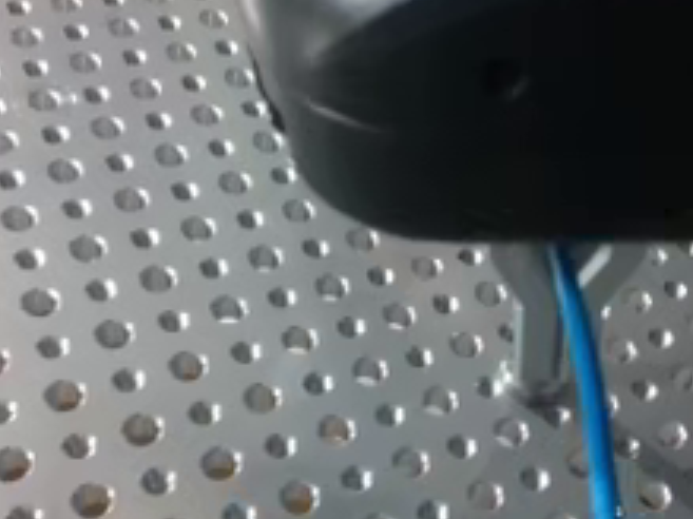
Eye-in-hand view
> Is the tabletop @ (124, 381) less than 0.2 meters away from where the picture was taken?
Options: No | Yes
No
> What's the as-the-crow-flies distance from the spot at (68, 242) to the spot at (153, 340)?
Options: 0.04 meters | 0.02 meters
0.04 meters
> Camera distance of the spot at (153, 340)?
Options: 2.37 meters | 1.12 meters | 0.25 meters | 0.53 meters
0.25 meters
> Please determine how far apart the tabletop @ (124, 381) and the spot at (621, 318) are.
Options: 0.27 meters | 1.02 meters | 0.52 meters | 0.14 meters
0.14 meters
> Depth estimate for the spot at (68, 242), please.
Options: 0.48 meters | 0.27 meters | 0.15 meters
0.27 meters
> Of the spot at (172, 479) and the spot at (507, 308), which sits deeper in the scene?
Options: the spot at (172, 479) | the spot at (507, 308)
the spot at (507, 308)
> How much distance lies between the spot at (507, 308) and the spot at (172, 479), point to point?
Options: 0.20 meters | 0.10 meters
0.10 meters
